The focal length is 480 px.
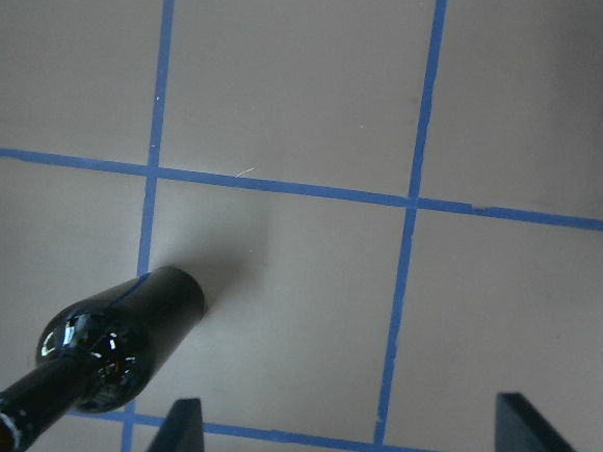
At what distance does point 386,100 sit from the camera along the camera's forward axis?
43.2 centimetres

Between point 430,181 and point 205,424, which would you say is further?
point 205,424

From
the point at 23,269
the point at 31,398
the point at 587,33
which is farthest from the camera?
the point at 23,269

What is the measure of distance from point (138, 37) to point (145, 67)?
0.026 m

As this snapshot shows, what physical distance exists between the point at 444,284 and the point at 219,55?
0.961ft

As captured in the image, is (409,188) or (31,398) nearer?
(31,398)

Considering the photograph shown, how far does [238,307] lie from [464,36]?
1.051ft

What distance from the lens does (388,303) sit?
44.7 centimetres

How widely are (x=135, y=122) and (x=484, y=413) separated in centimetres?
42.5

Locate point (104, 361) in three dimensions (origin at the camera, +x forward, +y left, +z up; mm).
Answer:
(285, 116, -79)

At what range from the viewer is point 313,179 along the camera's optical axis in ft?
1.445

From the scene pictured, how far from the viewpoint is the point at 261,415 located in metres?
0.462

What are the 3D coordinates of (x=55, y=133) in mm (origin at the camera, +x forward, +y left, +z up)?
(448, 227, 85)

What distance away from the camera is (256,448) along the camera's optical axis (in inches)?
18.29

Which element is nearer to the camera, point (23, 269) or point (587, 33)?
point (587, 33)

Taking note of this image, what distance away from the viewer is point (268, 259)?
44.9cm

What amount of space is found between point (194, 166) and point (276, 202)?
8.1cm

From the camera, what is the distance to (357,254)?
1.457 feet

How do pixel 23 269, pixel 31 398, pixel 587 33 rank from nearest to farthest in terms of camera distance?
pixel 31 398 → pixel 587 33 → pixel 23 269

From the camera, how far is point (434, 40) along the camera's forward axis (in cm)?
42.5

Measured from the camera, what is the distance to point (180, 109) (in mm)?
441

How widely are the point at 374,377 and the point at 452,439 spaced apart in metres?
0.096

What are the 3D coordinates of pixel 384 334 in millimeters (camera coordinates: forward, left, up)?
(449, -78, -102)
